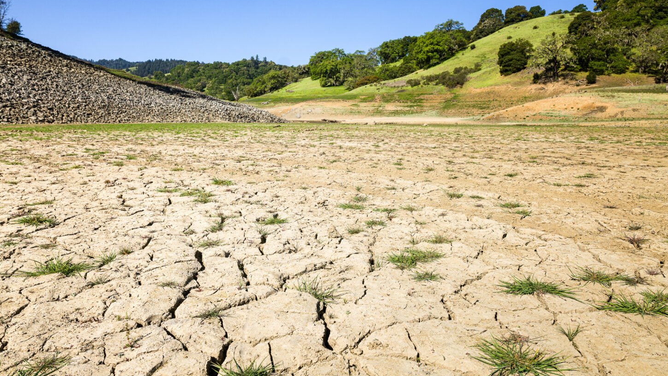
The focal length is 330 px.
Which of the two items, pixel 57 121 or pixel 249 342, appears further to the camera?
pixel 57 121

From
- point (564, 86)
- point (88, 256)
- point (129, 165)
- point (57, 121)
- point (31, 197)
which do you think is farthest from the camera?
point (564, 86)

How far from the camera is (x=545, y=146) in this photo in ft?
40.4

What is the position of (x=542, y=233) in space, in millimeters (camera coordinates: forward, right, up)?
(4193, 2570, -568)

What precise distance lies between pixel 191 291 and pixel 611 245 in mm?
4453

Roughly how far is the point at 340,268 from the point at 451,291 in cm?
103

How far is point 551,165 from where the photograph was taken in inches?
338

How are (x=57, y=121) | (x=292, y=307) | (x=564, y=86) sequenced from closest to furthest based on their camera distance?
1. (x=292, y=307)
2. (x=57, y=121)
3. (x=564, y=86)

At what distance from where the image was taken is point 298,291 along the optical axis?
112 inches

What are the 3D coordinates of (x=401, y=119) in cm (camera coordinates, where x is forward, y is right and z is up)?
(3524, 701, 719)

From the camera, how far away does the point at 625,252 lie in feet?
11.9

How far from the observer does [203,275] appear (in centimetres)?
306

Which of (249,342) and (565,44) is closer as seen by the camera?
(249,342)

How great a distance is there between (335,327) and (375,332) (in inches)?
11.2

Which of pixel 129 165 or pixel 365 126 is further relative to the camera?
pixel 365 126

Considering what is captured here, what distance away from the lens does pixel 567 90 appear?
39260 mm

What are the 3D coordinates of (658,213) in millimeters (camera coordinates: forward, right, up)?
(4925, 4649, -369)

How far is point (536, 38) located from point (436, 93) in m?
26.4

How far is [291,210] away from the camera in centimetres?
497

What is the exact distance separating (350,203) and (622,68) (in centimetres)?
5070

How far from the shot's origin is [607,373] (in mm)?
2025

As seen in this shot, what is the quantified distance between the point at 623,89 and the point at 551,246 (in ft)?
136

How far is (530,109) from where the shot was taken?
101 ft
